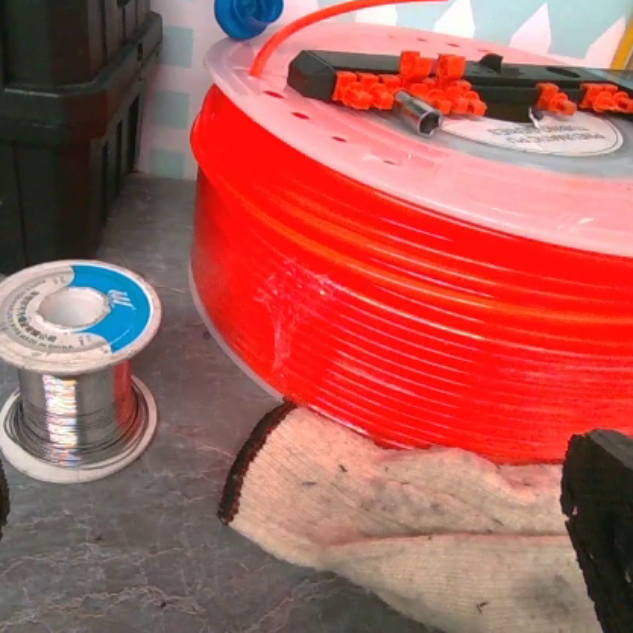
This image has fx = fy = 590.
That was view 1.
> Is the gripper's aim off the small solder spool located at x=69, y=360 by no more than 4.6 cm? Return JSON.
{"value": false}
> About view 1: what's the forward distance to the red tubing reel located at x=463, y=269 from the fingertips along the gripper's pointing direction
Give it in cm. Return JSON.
{"value_cm": 11}
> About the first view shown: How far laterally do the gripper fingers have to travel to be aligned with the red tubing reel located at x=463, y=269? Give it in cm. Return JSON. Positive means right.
{"right_cm": 7}
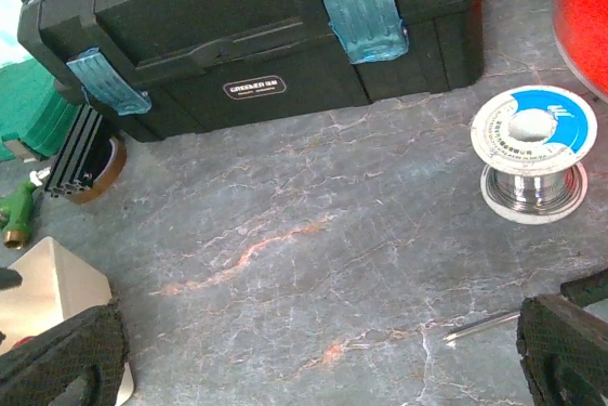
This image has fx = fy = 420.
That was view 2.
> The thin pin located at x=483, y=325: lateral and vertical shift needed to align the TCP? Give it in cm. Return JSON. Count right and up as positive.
{"right_cm": 10, "up_cm": -12}
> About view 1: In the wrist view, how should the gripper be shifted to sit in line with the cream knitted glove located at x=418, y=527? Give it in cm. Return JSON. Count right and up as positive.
{"right_cm": 5, "up_cm": -10}
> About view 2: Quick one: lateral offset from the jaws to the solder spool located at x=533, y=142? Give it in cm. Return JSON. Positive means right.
{"right_cm": 12}
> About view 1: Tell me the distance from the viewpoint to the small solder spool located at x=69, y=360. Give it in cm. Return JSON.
{"value_cm": 20}
